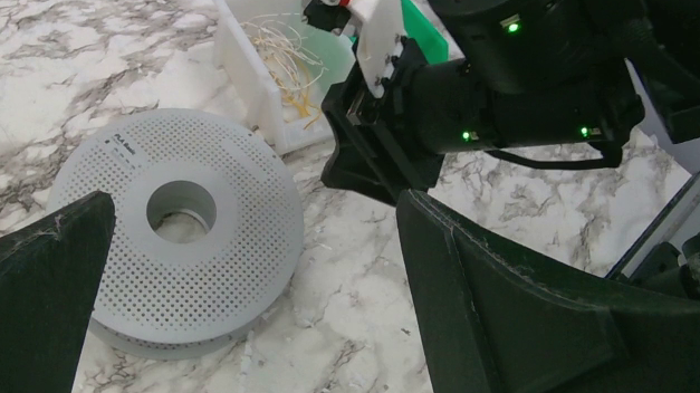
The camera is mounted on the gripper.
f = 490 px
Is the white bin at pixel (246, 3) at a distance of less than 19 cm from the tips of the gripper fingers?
Nope.
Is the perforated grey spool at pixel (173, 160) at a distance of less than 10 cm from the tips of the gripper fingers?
Nope.
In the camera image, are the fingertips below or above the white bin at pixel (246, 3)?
Below.
